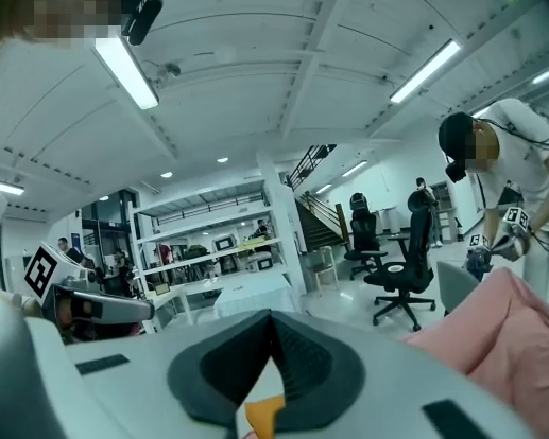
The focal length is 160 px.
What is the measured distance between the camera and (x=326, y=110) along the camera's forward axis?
2.388m

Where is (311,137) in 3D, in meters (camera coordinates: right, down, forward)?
(0.700, -1.571, 2.858)

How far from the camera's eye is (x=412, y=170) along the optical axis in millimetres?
3206

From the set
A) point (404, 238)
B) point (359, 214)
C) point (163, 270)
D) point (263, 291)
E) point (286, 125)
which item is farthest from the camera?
point (359, 214)

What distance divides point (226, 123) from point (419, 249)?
9.093 feet

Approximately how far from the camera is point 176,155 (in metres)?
2.363

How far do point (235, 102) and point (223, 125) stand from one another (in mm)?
466

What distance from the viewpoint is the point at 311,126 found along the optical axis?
2.778 metres

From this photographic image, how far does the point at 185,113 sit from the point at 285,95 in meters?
1.342

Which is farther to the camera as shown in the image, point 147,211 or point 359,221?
point 359,221

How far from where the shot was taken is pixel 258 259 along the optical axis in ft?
6.940

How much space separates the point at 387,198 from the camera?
4066 mm

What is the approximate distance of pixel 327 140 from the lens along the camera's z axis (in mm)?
2926

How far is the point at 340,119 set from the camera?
8.703ft

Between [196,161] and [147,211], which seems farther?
[196,161]

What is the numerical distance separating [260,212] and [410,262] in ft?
5.575

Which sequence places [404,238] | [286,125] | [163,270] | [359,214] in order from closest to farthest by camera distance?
[404,238] < [163,270] < [286,125] < [359,214]

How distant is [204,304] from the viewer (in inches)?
86.35

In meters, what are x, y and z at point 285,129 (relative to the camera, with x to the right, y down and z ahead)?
(0.172, -1.465, 2.451)

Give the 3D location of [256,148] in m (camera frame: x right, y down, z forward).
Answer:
(-0.307, -1.214, 2.643)

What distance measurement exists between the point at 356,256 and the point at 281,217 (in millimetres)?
1342

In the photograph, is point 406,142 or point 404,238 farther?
point 406,142

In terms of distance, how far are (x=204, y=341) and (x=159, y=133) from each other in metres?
2.560
